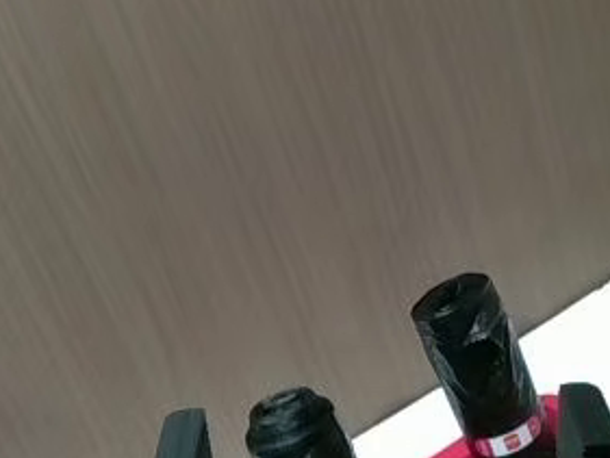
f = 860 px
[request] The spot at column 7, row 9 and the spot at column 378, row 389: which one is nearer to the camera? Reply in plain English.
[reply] The spot at column 7, row 9, by the look of it.
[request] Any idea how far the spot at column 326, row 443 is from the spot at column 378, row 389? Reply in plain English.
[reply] Straight line: 0.255 metres.
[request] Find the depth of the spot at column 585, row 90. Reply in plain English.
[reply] It's roughly 0.644 metres from the lens.
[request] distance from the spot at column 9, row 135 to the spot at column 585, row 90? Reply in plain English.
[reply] Roughly 0.416 metres.
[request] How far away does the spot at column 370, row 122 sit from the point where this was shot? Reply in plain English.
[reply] Estimated at 0.580 metres.
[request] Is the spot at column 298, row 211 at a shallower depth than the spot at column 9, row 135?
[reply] no
